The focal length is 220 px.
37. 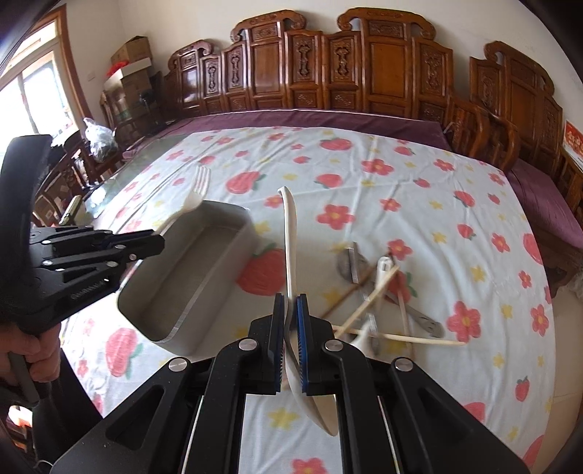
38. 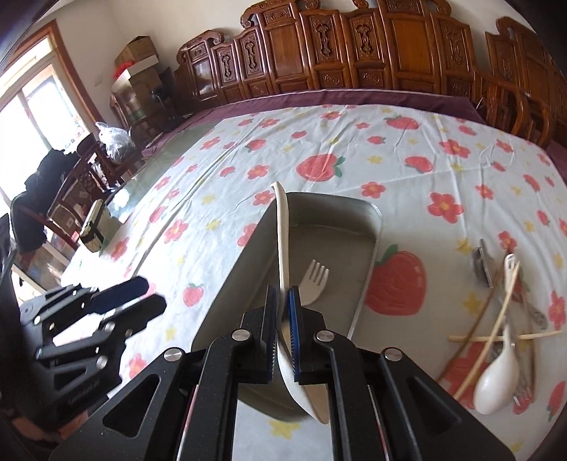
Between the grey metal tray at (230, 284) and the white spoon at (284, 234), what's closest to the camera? The white spoon.
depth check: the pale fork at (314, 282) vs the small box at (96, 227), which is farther The small box.
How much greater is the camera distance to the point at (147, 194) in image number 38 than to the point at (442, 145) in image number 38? About 0.202 m.
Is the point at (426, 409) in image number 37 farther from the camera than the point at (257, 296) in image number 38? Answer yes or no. No.
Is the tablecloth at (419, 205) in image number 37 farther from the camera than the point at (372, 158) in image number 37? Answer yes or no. No.
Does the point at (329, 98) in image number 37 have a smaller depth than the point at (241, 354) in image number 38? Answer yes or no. No.
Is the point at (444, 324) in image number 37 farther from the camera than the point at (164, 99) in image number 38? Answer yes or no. No.
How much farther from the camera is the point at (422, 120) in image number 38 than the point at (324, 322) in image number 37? 0.275 m.
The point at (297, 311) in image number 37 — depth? About 0.106 m.
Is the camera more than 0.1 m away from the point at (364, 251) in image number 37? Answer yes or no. Yes.
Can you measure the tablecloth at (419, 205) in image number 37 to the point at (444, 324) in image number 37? About 0.212 m.
